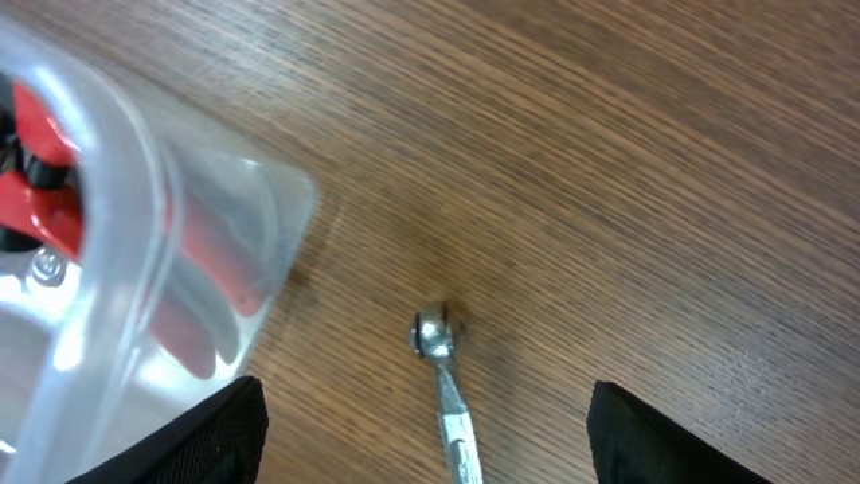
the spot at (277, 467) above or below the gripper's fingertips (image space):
Below.
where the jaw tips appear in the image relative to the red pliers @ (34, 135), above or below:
Below.
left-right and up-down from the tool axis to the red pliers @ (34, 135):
Left 120mm, up 46mm.
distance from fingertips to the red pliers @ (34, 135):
142mm.
